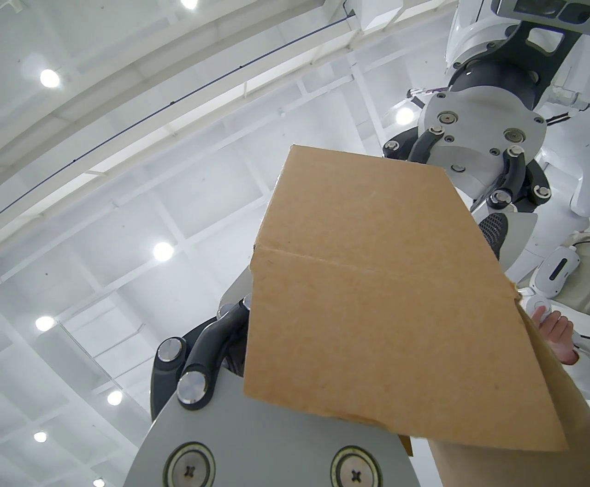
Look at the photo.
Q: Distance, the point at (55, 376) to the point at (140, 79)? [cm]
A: Roughly 487.2 centimetres in a straight line.
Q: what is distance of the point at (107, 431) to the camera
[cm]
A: 385.5 centimetres or so.
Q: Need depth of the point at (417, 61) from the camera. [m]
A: Roughly 2.967 metres from the viewpoint.
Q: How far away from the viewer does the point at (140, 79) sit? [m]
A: 2.789 metres from the camera.
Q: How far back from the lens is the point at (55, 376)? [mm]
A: 3506 millimetres.
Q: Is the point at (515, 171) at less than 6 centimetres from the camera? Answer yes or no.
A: no
